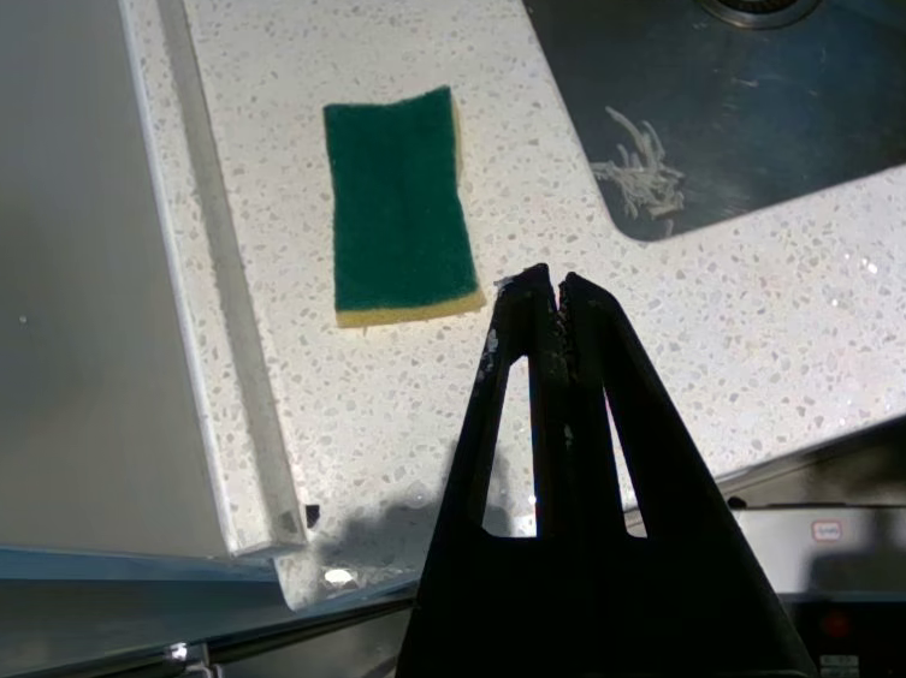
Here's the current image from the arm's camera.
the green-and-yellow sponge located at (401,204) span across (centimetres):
5.4
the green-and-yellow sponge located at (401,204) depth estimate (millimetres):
331
